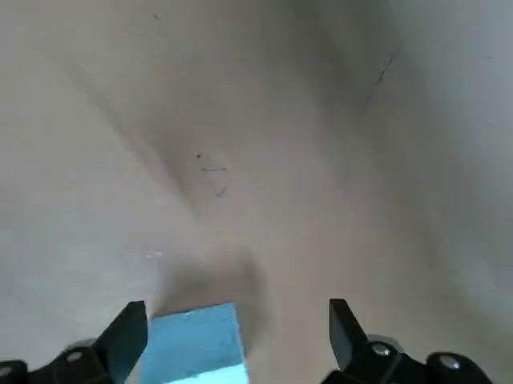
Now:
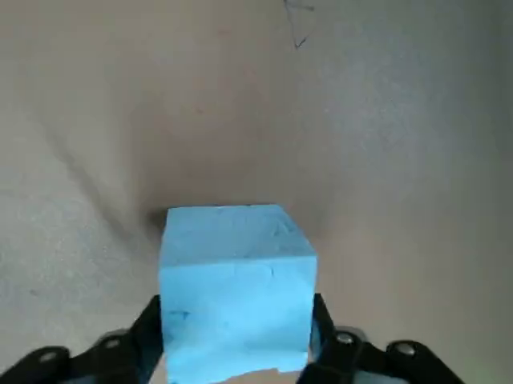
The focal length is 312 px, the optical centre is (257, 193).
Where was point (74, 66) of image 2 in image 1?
[73, 244]
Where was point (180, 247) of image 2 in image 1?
[159, 367]
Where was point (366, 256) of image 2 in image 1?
[319, 320]
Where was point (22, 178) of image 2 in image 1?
[52, 320]
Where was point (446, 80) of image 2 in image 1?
[352, 183]
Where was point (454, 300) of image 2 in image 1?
[407, 338]
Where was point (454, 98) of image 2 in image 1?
[361, 194]
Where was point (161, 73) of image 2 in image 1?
[132, 234]
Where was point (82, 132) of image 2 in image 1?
[86, 283]
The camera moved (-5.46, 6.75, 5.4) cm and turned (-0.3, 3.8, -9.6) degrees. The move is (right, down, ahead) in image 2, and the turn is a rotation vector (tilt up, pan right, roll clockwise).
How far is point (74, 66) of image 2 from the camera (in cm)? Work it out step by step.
In image 1: (73, 244)
Lens distortion: small
Without the rotation = (73, 244) rotated by (0.3, -3.8, 9.6) degrees = (38, 210)
Parallax in y = 210 − 66 = 144 px
Pixels from centre = 210 − 193 = 17 px
Depth = (focal length × move down − pixels from centre × move ahead) ÷ parallax = (312 × 6.75 − 17 × 5.4) ÷ 144 = (2106 − 91.8) ÷ 144 = 2014.2 ÷ 144 = 14.0 cm
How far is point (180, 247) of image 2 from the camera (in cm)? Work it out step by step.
In image 1: (159, 367)
Lens distortion: small
Without the rotation = (159, 367) rotated by (0.3, -3.8, 9.6) degrees = (108, 349)
Parallax in y = 349 − 247 = 102 px
Pixels from centre = 349 − 193 = 156 px
Depth = (focal length × move down − pixels from centre × move ahead) ÷ parallax = (312 × 6.75 − 156 × 5.4) ÷ 102 = (2106 − 842.4) ÷ 102 = 1263.6 ÷ 102 = 12.4 cm
